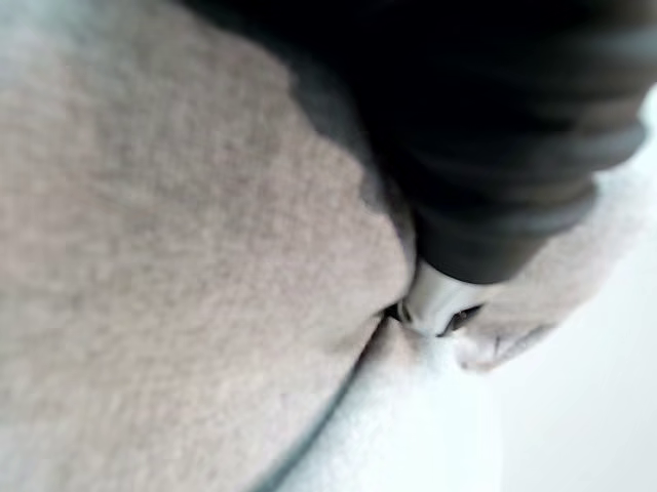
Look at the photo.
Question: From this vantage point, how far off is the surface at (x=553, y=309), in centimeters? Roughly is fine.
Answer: ~10 centimeters

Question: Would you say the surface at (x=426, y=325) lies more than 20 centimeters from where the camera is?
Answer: nope

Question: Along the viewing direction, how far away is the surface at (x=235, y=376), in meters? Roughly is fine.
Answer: ~0.06 meters

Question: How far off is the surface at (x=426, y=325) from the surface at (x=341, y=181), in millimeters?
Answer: ~48 millimeters

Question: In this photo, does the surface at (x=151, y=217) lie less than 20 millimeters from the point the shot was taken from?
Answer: nope

